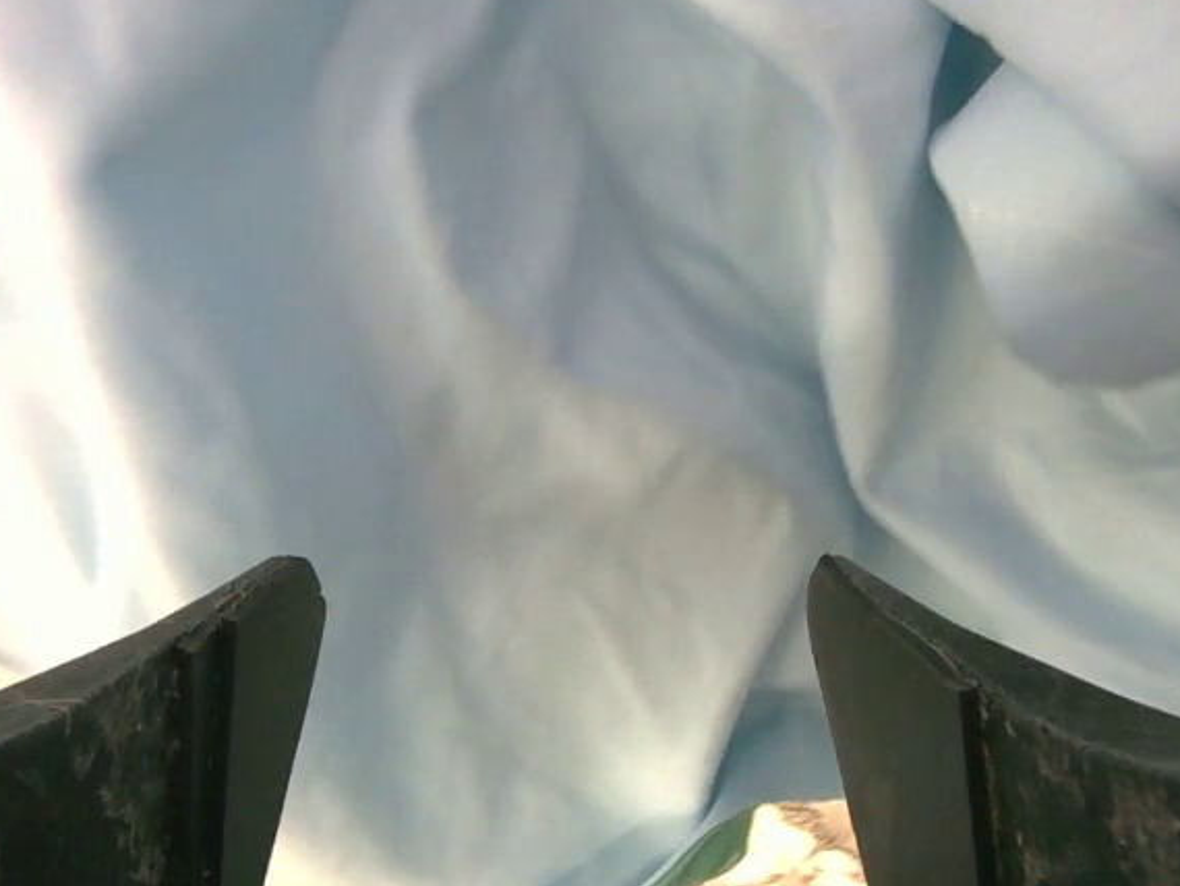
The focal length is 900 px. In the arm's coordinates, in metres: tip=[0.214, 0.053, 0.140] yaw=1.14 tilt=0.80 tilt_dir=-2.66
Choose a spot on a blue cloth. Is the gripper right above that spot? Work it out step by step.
Blue cloth: pixel (559, 288)
Where the gripper would land: (792, 432)
Gap right in the picture ≈ -0.041 m
Gap up in the picture ≈ 0.033 m
Picture right, in the arm's axes = (cos(yaw), sin(yaw)) = (cos(1.14), sin(1.14)) = (0.418, 0.909)
Picture up, in the arm's axes = (-sin(yaw), cos(yaw)) = (-0.909, 0.418)
Move = gap right · picture right + gap up · picture up = -0.041 · (0.418, 0.909) + 0.033 · (-0.909, 0.418) = (-0.047, -0.023) m
New position = tip + move = (0.214, 0.053) + (-0.047, -0.023) = (0.167, 0.030) m
Distance to move = √((-0.047)² + (-0.023)²) = 0.052 m
Lined up (within 0.02 m)? 0.052 ≥ 0.02, so no
